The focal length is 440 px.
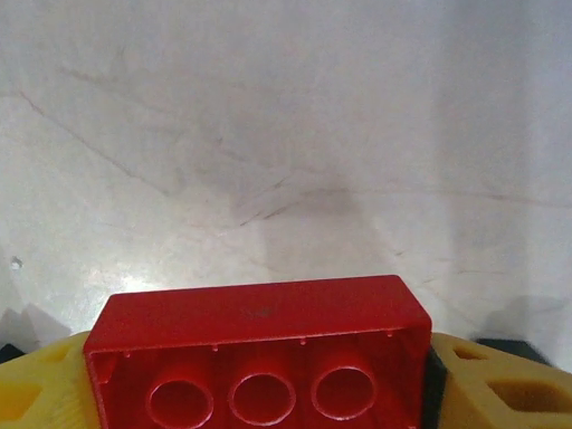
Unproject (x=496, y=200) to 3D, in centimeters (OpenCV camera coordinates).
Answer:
(7.3, -0.5, 15.6)

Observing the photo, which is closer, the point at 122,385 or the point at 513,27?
the point at 122,385

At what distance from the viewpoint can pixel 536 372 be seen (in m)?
0.076

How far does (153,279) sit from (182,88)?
0.225 feet

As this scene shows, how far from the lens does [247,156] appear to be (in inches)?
5.84

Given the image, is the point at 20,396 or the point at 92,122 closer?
the point at 20,396

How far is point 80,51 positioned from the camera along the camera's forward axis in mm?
137

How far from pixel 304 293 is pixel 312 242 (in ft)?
0.213

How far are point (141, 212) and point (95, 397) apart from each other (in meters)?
0.078

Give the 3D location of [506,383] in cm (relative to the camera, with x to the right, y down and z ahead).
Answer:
(3.5, 2.7, 7.3)

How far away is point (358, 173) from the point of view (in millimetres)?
152

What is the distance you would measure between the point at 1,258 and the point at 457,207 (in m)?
0.164

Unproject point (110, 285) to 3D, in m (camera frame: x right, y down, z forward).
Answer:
(-0.064, 0.026, 0.157)

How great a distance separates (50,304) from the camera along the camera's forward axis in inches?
6.23

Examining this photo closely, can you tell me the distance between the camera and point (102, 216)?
151 millimetres

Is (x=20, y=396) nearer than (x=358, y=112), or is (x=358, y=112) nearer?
(x=20, y=396)

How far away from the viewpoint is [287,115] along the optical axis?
5.73 inches

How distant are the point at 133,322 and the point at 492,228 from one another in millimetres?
127

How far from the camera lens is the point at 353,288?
0.094 meters

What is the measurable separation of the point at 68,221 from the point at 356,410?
0.117 meters

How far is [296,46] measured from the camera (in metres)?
0.140
